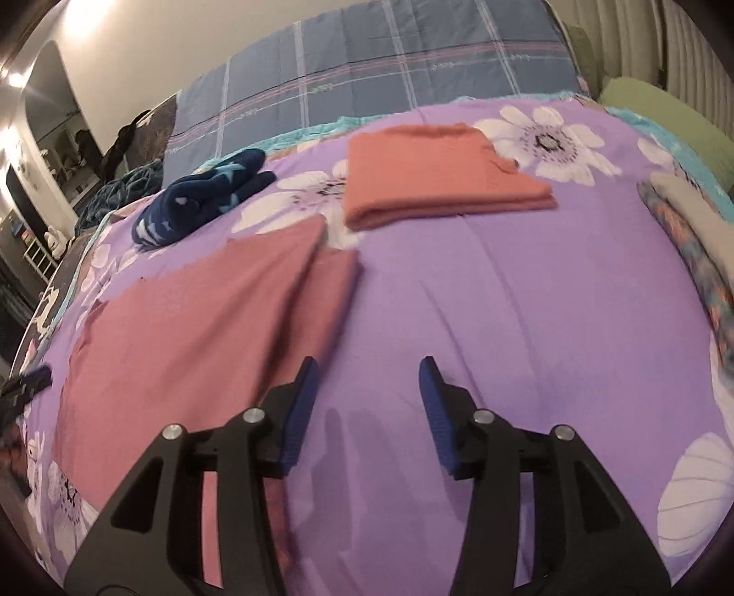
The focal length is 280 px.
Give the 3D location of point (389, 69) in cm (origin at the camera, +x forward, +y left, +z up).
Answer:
(64.1, -6.1, 65.8)

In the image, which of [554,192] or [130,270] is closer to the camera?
[554,192]

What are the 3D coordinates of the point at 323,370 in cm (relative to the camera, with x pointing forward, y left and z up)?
(14.9, 2.5, -4.3)

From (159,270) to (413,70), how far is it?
2.681ft

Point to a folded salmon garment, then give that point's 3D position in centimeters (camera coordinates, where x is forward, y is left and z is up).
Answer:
(436,179), at (24.8, -6.5, 10.7)

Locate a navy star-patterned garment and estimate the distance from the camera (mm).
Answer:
[201,201], 341 mm

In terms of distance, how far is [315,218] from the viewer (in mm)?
240

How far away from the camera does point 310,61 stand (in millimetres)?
655

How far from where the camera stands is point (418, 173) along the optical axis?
26.2 cm

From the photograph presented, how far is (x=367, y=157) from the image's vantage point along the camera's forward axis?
33.3cm

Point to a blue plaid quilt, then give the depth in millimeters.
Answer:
(390, 60), 632 millimeters

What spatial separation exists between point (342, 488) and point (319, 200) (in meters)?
0.259

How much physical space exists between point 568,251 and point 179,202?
44.1 cm

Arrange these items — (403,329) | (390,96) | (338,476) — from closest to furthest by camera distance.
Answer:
(338,476) → (403,329) → (390,96)

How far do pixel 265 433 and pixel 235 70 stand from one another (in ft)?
3.817

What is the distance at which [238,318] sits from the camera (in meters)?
0.186

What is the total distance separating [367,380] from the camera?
13.8 centimetres

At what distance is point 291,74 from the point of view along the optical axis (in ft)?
2.213

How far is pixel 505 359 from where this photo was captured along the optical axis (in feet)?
0.400

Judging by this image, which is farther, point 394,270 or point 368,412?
point 394,270
